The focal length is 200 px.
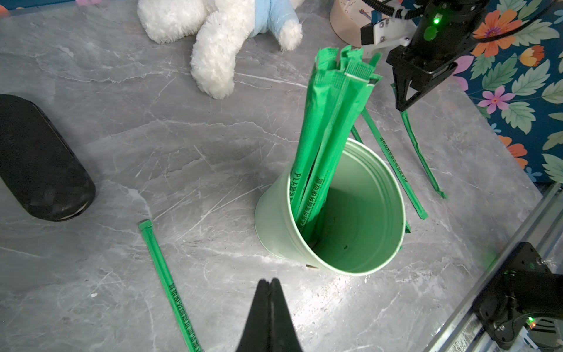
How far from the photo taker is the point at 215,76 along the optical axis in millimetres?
286

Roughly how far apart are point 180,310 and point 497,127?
0.801 meters

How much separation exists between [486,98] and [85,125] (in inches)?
33.81

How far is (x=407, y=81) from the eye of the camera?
0.303 metres

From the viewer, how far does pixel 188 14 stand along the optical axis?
300mm

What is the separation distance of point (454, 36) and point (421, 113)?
0.719ft

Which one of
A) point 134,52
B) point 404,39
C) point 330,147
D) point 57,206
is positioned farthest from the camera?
point 134,52

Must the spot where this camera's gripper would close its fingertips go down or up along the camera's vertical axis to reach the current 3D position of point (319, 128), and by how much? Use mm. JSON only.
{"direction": "up", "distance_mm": 80}

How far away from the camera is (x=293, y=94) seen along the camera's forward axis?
0.367 meters

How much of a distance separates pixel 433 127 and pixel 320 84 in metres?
0.451

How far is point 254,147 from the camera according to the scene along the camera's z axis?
0.319 metres

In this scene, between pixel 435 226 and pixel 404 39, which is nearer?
pixel 404 39

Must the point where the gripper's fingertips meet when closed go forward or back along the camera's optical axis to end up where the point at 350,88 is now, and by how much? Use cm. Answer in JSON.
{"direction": "forward", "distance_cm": 2.1}

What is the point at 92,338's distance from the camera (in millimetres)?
213

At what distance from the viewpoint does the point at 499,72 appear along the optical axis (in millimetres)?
473

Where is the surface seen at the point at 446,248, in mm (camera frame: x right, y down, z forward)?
(308, 119, 347)

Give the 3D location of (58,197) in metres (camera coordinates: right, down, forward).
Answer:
(-0.234, 0.021, 0.216)

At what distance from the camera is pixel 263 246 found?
27.9cm

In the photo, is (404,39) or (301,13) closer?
(404,39)

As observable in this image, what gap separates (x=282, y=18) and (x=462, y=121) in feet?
1.514

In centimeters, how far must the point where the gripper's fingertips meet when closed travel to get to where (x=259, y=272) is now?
18.9

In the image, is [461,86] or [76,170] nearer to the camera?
[76,170]

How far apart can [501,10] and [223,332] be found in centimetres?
79.8

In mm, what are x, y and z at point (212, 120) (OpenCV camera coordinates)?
(-96, -84, 315)

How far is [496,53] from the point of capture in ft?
1.527

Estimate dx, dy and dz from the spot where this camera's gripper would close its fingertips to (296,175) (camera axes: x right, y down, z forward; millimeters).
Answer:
(18, -52, 52)

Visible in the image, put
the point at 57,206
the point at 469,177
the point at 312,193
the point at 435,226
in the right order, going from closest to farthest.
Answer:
1. the point at 312,193
2. the point at 57,206
3. the point at 435,226
4. the point at 469,177
